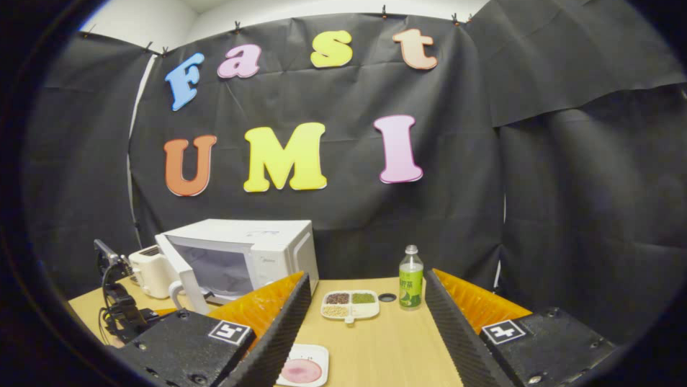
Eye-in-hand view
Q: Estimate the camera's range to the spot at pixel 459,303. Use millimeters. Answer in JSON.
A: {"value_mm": 98}
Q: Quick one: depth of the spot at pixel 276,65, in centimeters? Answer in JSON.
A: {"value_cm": 85.3}
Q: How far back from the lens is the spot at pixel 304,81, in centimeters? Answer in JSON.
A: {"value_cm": 85.2}
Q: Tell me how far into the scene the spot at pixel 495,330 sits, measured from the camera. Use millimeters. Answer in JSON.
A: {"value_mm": 61}
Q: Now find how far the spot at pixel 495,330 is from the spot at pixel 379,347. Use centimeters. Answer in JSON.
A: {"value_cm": 46.5}
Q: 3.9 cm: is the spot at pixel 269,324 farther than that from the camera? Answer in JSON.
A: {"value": true}
